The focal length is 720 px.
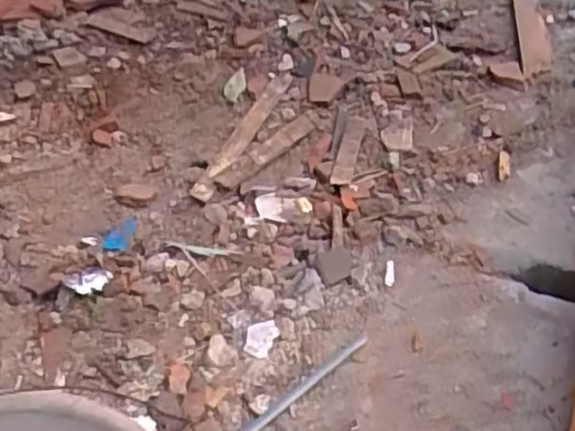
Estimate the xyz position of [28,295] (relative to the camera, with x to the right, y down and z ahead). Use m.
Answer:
(-0.274, 0.084, 0.772)

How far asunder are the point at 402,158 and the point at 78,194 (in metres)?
0.413

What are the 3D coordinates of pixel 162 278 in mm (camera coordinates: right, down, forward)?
(-136, 68, 791)

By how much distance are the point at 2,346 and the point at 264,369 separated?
0.265m

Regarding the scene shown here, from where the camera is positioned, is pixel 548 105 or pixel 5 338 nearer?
pixel 5 338

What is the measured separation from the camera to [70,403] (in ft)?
1.700

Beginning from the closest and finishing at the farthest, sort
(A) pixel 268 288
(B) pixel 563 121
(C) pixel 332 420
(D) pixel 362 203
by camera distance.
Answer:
(C) pixel 332 420 → (A) pixel 268 288 → (D) pixel 362 203 → (B) pixel 563 121

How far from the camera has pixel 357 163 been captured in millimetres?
933

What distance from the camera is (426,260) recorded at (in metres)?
0.822

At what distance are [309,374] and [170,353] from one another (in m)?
0.144

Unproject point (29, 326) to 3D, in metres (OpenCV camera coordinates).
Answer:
(-0.267, 0.115, 0.755)

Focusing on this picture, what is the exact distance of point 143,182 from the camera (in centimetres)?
89.8

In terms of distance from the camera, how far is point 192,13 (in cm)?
117.9

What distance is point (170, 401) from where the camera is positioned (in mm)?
705

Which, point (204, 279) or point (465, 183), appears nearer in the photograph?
point (204, 279)

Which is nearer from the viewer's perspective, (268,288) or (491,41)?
(268,288)

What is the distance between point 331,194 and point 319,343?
0.710 feet

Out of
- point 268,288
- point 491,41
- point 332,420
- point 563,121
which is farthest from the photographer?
point 491,41

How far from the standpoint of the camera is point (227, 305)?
77.5 centimetres

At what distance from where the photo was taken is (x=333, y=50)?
3.713 ft

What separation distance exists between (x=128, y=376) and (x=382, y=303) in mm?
273

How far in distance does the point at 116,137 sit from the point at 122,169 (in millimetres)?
65

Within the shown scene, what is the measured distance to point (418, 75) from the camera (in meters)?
1.078
